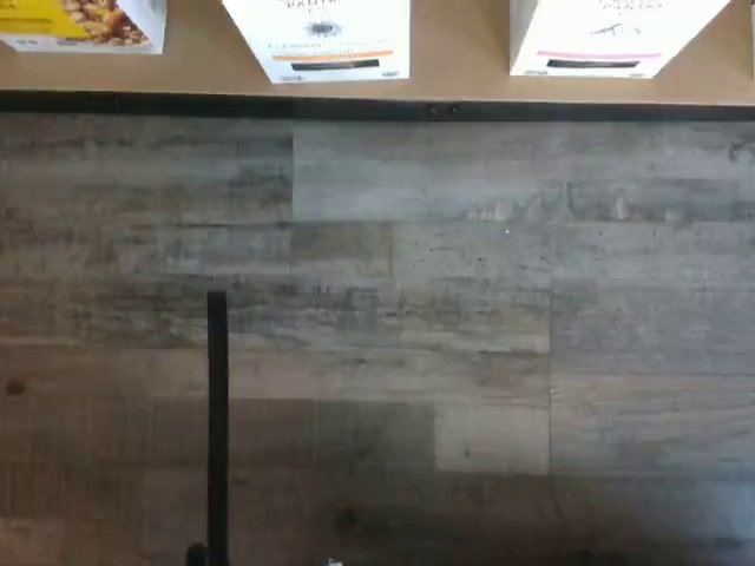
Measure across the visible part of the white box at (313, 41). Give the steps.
Real size ≈ 12.0 cm
Edge pixels: (247, 41), (409, 41)
Size in pixels = 409 − 247 = 162 px
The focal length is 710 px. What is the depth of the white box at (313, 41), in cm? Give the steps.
Distance = focal length × real size ÷ size in pixels = 710 × 12.0 ÷ 162 = 52.6 cm
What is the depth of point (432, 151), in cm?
68.6
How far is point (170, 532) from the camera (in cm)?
68.2
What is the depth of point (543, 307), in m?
0.675
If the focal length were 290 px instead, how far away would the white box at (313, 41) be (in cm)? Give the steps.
Distance = focal length × real size ÷ size in pixels = 290 × 12.0 ÷ 162 = 21.5 cm
